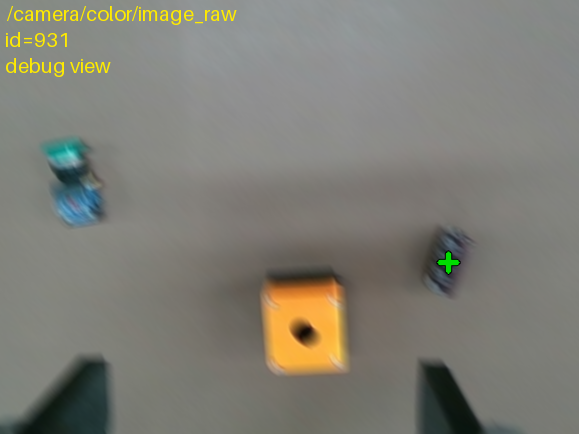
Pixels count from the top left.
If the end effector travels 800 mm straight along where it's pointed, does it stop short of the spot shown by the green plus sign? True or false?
False
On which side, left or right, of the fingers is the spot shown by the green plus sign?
right
